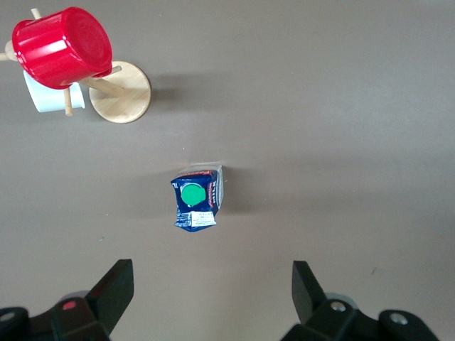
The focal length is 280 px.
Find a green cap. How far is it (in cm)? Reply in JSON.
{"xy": [193, 193], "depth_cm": 40.4}
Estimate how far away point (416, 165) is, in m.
0.596
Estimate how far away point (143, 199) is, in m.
0.606
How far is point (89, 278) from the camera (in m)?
0.630
